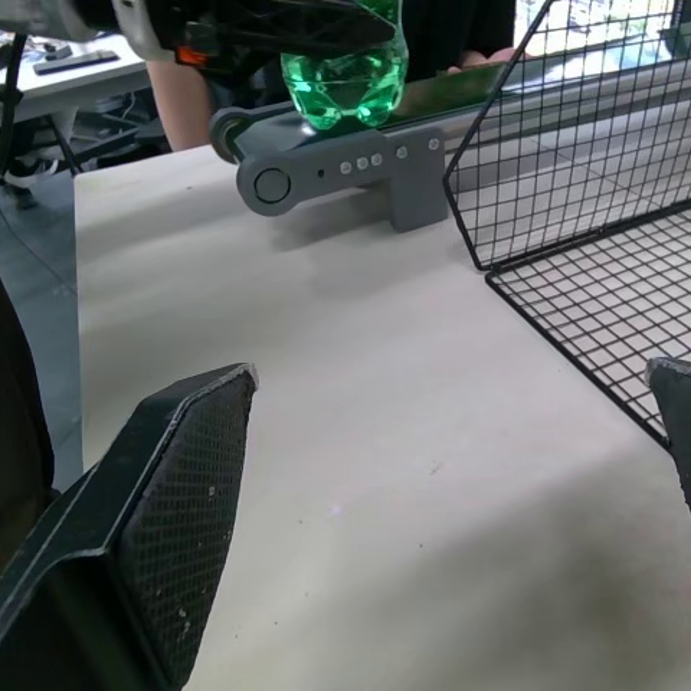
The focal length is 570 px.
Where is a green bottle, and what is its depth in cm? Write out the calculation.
Location: (360, 85)
Endpoints: (284, 74), (408, 58)
Span in the image = √((408 − 284)² + (74 − 58)²) = 125 px
Physical span ≈ 7.0 cm
Depth = focal length × physical span / span in the image = 570 × 7.0 / 125 = 31.9 cm
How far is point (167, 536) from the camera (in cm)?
6.6
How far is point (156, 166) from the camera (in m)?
0.54
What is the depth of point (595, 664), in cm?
17.1
